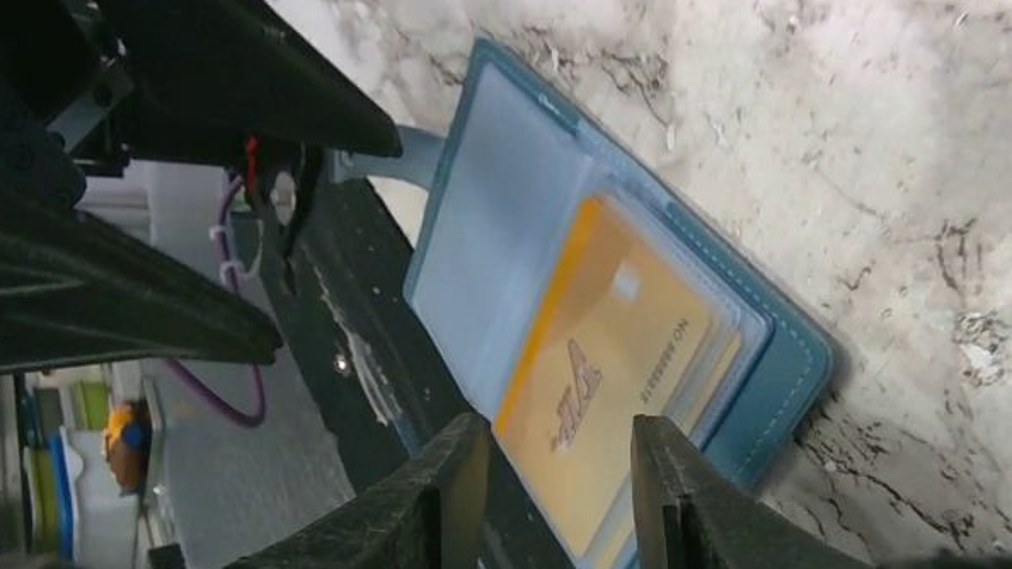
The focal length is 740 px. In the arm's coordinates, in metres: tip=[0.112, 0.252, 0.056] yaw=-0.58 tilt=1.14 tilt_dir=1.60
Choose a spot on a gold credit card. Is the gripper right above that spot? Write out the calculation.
Gold credit card: at (622, 322)
Going straight down, the gripper lands at: (711, 408)
Gap right in the image ≈ -0.020 m
Gap up in the image ≈ 0.020 m
Image right, in the arm's axes = (cos(yaw), sin(yaw)) = (cos(-0.58), sin(-0.58)) = (0.836, -0.548)
Image up, in the arm's axes = (-sin(yaw), cos(yaw)) = (0.548, 0.836)
Move = gap right × image right + gap up × image up = -0.020 × (0.836, -0.548) + 0.020 × (0.548, 0.836) = (-0.006, 0.028) m
New position = tip + move = (0.112, 0.252) + (-0.006, 0.028) = (0.106, 0.280) m
Length of the move = √((-0.006)² + 0.028²) = 0.029 m
Lined up (within 0.02 m)? 0.029 ≥ 0.02, so no
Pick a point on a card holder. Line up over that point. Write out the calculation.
Card holder: at (532, 157)
Going straight down, the gripper lands at: (711, 408)
Gap right in the image ≈ -0.059 m
Gap up in the image ≈ 0.068 m
Image right, in the arm's axes = (cos(yaw), sin(yaw)) = (cos(-0.58), sin(-0.58)) = (0.836, -0.548)
Image up, in the arm's axes = (-sin(yaw), cos(yaw)) = (0.548, 0.836)
Move = gap right × image right + gap up × image up = -0.059 × (0.836, -0.548) + 0.068 × (0.548, 0.836) = (-0.012, 0.089) m
New position = tip + move = (0.112, 0.252) + (-0.012, 0.089) = (0.100, 0.341) m
Length of the move = √((-0.012)² + 0.089²) = 0.090 m
Already lined up (within 0.02 m)? 0.090 ≥ 0.02, so no
